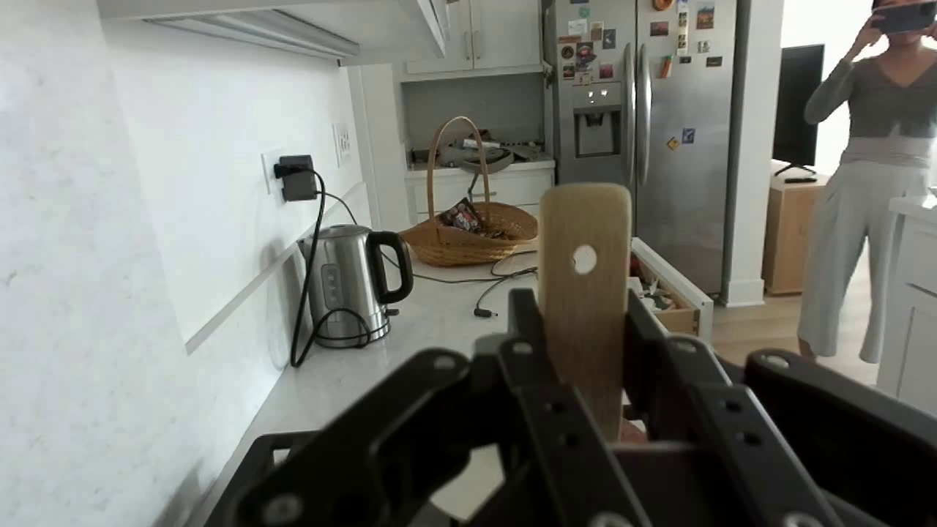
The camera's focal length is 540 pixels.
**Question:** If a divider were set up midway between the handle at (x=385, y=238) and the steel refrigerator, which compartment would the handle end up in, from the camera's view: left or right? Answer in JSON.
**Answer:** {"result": "left"}

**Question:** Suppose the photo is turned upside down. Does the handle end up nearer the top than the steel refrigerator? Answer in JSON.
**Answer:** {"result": "yes"}

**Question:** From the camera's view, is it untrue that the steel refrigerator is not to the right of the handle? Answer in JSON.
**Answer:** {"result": "yes"}

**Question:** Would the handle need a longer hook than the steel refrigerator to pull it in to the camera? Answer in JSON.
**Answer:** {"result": "no"}

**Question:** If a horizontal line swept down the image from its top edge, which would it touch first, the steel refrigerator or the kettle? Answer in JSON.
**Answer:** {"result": "the steel refrigerator"}

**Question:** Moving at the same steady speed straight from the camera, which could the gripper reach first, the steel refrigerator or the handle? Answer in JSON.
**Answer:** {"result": "the handle"}

